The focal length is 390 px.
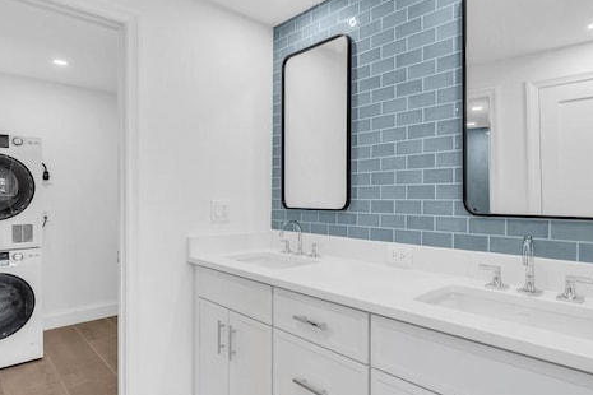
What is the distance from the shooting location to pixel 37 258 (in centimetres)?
304

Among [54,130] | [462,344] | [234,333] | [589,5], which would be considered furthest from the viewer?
[54,130]

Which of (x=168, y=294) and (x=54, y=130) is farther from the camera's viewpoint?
(x=54, y=130)

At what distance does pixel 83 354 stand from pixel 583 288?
335 cm

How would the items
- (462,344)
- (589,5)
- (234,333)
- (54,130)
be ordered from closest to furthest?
(462,344)
(589,5)
(234,333)
(54,130)

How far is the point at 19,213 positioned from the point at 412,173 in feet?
9.69

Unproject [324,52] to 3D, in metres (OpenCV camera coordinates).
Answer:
(0.16, -0.85, 2.27)

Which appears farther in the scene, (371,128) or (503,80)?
(371,128)

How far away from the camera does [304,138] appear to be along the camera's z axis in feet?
7.80

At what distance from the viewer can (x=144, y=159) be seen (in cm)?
197

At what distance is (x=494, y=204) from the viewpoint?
1.60 meters

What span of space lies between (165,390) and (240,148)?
1445 mm

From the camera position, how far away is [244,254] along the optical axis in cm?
229

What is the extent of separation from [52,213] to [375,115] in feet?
10.8

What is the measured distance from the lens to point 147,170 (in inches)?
78.2

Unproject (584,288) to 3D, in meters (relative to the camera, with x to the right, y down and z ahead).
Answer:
(0.99, 0.32, 1.38)

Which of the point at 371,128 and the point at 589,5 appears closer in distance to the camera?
the point at 589,5

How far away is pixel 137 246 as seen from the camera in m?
1.95

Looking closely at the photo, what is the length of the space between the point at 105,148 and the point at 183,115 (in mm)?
2351

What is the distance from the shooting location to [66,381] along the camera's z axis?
265 cm

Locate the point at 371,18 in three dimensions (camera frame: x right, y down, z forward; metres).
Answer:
(0.39, -0.94, 2.05)

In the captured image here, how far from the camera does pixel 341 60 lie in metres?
2.18

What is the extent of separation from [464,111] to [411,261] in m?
0.71
